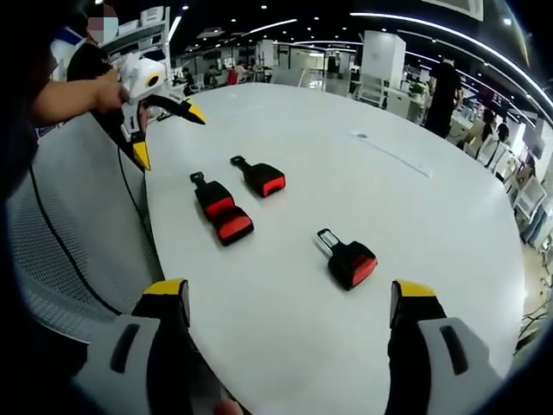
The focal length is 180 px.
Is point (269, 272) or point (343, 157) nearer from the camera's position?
point (269, 272)

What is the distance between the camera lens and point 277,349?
0.15 meters

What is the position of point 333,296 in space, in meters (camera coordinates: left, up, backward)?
(-0.061, -0.107, -0.194)

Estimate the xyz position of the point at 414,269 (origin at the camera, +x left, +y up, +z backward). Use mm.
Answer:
(-198, -94, -209)

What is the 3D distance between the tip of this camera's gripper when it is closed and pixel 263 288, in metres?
0.09

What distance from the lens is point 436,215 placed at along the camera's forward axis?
29.0 centimetres

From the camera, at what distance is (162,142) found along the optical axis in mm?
547

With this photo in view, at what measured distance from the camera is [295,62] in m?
4.12

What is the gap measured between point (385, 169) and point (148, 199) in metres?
0.57

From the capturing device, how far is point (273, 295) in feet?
0.65

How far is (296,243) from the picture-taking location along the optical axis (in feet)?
0.83

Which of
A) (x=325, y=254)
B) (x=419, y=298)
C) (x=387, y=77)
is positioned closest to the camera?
(x=419, y=298)

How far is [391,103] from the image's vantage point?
281.4 cm

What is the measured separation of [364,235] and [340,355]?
179mm

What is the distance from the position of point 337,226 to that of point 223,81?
510.2 centimetres

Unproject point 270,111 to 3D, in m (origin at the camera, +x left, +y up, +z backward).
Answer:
(0.053, 0.428, -0.745)

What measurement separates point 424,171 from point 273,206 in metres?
0.48

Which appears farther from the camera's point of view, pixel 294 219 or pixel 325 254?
pixel 294 219

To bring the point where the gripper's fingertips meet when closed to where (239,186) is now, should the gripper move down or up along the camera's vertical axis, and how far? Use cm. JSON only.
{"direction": "up", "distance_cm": 10.0}

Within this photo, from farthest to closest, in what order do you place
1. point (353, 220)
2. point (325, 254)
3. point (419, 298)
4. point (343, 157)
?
point (343, 157) > point (353, 220) > point (325, 254) > point (419, 298)

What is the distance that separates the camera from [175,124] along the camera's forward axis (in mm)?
715

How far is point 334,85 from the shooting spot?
3.99m

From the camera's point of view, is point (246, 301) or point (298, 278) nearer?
point (246, 301)

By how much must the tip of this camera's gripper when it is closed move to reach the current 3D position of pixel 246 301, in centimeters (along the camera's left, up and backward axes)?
(4.5, -4.9, -6.4)

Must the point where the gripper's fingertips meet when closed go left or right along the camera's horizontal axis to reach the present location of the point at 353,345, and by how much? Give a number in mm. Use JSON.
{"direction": "right", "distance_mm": 75}

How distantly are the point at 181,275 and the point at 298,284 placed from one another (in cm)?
15.6

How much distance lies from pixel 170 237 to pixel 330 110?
2.866 feet
